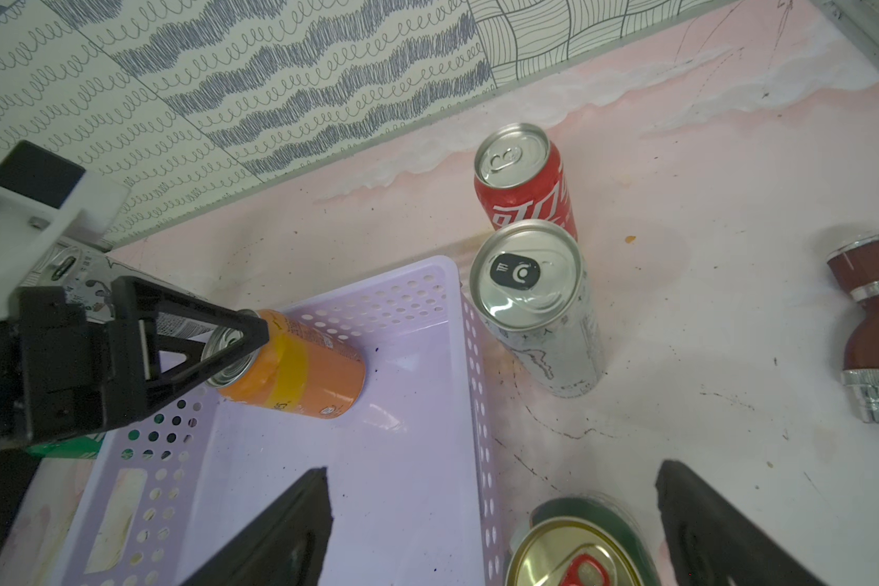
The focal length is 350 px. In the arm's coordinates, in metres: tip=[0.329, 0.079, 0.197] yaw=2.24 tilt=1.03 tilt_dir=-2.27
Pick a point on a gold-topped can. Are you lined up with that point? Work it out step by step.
Gold-topped can: pixel (583, 557)
Going straight down, the gripper lands at: (548, 494)
Error right in the image ≈ 0.014 m
Error up in the image ≈ -0.020 m
Image right, in the arm's axes = (cos(yaw), sin(yaw)) = (cos(2.24), sin(2.24)) = (-0.620, 0.784)
Image up, in the arm's axes = (-sin(yaw), cos(yaw)) = (-0.784, -0.620)
Move = error right × image right + error up × image up = 0.014 × (-0.620, 0.784) + (-0.020) × (-0.784, -0.620) = (0.007, 0.023) m
Goal = tip + move = (0.329, 0.079) + (0.007, 0.023) = (0.336, 0.102) m
Distance to move = √(0.007² + 0.023²) = 0.024 m
Lined up (within 0.02 m)? 0.024 ≥ 0.02, so no
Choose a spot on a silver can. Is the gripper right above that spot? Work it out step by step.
Silver can: pixel (530, 280)
Going straight down, the gripper lands at: (548, 494)
Error right in the image ≈ 0.006 m, ignoring height (the point only appears left of the landing spot because of the viewpoint)
Error up in the image ≈ 0.079 m
Image right, in the arm's axes = (cos(yaw), sin(yaw)) = (cos(2.24), sin(2.24)) = (-0.620, 0.784)
Image up, in the arm's axes = (-sin(yaw), cos(yaw)) = (-0.784, -0.620)
Move = error right × image right + error up × image up = 0.006 × (-0.620, 0.784) + 0.079 × (-0.784, -0.620) = (-0.066, -0.044) m
Goal = tip + move = (0.329, 0.079) + (-0.066, -0.044) = (0.263, 0.035) m
Distance to move = √((-0.066)² + (-0.044)²) = 0.079 m
Lined up (within 0.02 m)? 0.079 ≥ 0.02, so no
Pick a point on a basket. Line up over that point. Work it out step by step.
Basket: pixel (374, 280)
Going straight down, the gripper lands at: (548, 494)
Error right in the image ≈ -0.131 m
Error up in the image ≈ 0.139 m
Image right, in the arm's axes = (cos(yaw), sin(yaw)) = (cos(2.24), sin(2.24)) = (-0.620, 0.784)
Image up, in the arm's axes = (-sin(yaw), cos(yaw)) = (-0.784, -0.620)
Move = error right × image right + error up × image up = -0.131 × (-0.620, 0.784) + 0.139 × (-0.784, -0.620) = (-0.028, -0.189) m
Goal = tip + move = (0.329, 0.079) + (-0.028, -0.189) = (0.301, -0.110) m
Distance to move = √((-0.028)² + (-0.189)²) = 0.191 m
Lined up before the move (within 0.02 m)? 0.191 ≥ 0.02, so no
